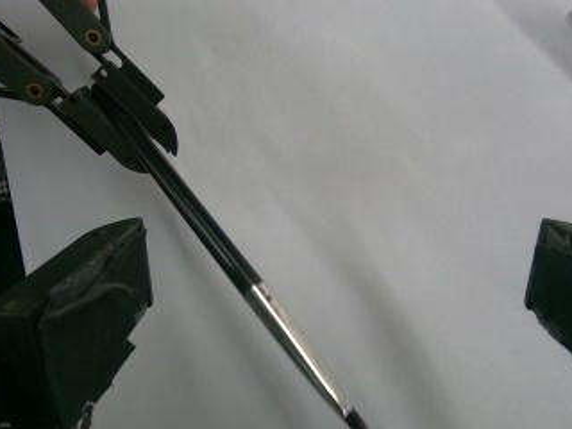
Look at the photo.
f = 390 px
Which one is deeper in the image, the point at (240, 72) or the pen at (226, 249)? point at (240, 72)
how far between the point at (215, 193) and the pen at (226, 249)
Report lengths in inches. 2.8
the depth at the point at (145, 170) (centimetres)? 15.5
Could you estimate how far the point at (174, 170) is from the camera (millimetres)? 144
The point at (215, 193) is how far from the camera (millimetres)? 203
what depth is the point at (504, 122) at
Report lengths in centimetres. 19.2
